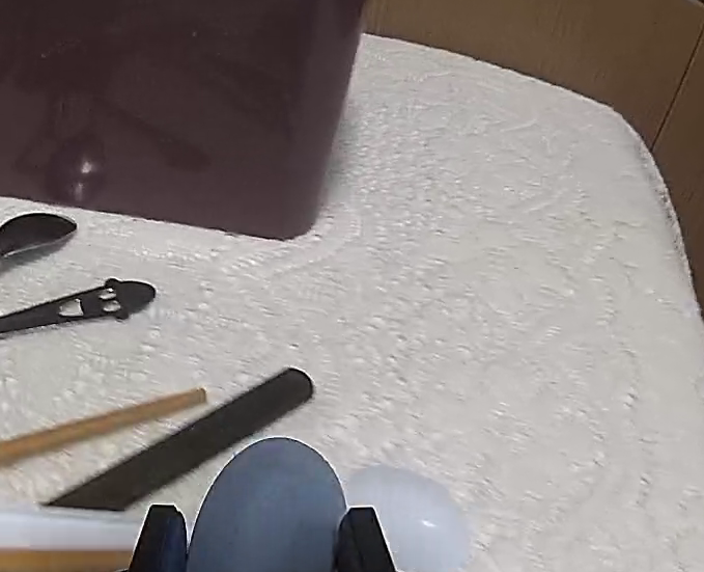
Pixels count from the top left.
Can you tell me whether the blue-grey spoon at 266,527 or the white-covered table at 474,299 is closer to the camera?
Options: the blue-grey spoon | the white-covered table
the blue-grey spoon
Can you tell me whether the spot at 119,505 or the maroon caddy at 111,60 is closer to the camera?
Options: the spot at 119,505 | the maroon caddy at 111,60
the spot at 119,505
Can you tell me whether the spot at 246,541 or the spot at 556,317 is closer to the camera?
Options: the spot at 556,317 | the spot at 246,541
the spot at 246,541
Can you tell me whether the spot at 572,147 or the spot at 99,496 is closer to the camera?
Options: the spot at 572,147 | the spot at 99,496
the spot at 99,496
